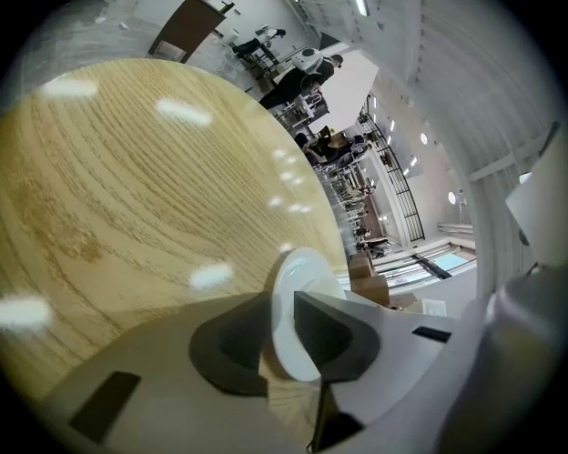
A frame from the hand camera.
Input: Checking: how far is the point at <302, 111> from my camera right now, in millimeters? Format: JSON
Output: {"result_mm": 2159}
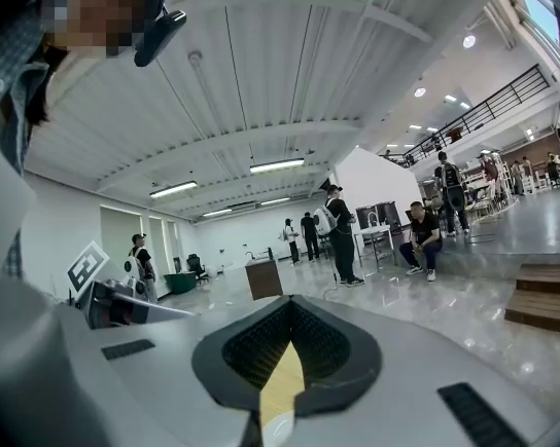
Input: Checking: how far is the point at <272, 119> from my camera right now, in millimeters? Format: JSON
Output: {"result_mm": 2165}
